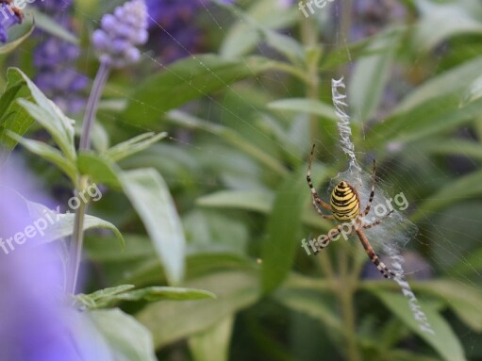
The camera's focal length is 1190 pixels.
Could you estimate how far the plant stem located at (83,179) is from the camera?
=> Maybe 0.326 m.
